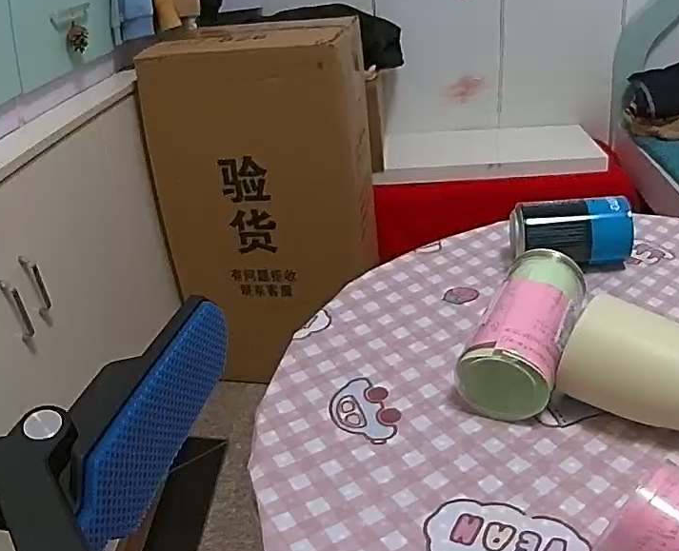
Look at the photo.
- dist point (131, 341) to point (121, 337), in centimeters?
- Estimated: 4 cm.
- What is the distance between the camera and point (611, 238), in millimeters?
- It's 504 mm away.
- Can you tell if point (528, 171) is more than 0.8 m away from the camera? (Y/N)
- Y.
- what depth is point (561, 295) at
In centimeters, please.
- That's 42 cm.
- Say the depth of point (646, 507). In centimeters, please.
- Roughly 25 cm from the viewpoint.
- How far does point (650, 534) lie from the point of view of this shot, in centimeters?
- 25 cm.
